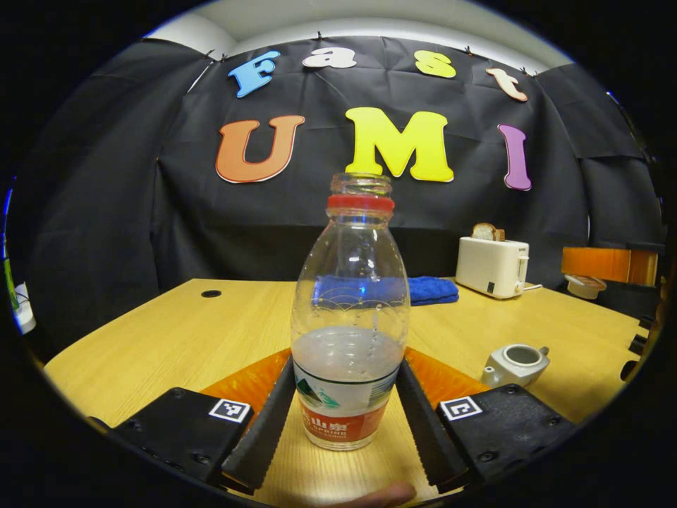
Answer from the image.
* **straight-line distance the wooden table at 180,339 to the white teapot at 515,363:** 41.9 cm
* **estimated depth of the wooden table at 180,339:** 25.7 cm
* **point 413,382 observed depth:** 9.0 cm
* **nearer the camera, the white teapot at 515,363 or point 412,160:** the white teapot at 515,363
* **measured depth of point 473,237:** 55.5 cm
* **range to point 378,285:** 9.4 cm
